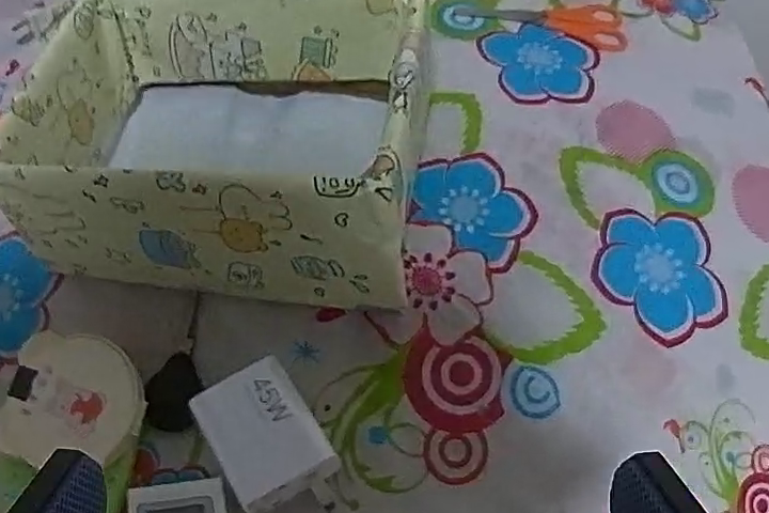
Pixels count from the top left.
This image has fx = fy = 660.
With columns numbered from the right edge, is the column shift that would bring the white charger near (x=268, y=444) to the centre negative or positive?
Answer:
Negative
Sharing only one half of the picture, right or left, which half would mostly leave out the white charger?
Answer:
Right
